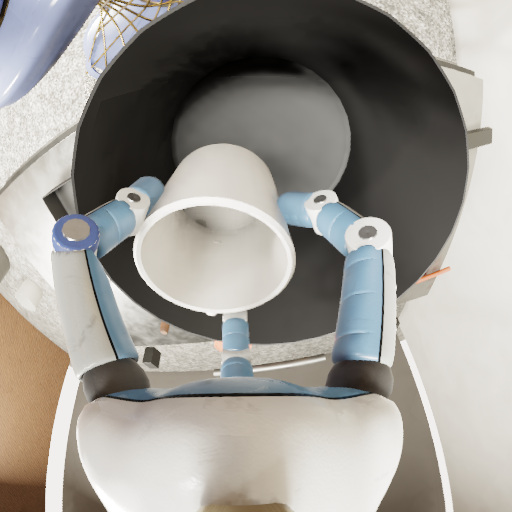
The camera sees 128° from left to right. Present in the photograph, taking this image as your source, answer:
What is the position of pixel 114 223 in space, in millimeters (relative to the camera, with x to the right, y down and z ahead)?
(-53, -12, 74)

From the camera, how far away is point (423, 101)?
0.442 feet

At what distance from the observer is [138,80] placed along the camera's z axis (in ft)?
0.425

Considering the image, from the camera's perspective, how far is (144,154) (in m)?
0.256

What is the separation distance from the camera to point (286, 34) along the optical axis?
154 millimetres

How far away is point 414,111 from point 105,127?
28.7cm

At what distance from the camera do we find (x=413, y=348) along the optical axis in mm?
1990

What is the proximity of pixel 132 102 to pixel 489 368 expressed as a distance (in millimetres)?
2053

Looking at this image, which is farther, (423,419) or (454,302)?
(423,419)

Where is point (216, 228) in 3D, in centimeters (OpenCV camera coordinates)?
(-3.5, -2.4, 19.9)

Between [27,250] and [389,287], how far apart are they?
0.896 meters

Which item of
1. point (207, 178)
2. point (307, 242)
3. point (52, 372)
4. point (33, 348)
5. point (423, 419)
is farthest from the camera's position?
point (52, 372)

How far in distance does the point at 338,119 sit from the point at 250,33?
9.92 inches

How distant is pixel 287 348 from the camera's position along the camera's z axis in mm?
2543

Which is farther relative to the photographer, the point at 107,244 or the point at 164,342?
the point at 164,342

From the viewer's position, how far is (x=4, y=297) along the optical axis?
1.787 meters

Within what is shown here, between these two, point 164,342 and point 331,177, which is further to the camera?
point 164,342

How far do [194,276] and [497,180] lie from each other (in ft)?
5.157

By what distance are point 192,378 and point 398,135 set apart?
134.32 inches

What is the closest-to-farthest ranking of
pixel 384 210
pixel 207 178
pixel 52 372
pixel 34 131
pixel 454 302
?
pixel 207 178 → pixel 384 210 → pixel 34 131 → pixel 454 302 → pixel 52 372

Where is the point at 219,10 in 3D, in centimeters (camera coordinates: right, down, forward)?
(-2.4, -15.8, 8.5)

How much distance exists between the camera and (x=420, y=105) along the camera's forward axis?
144mm

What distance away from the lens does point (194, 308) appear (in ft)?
0.466
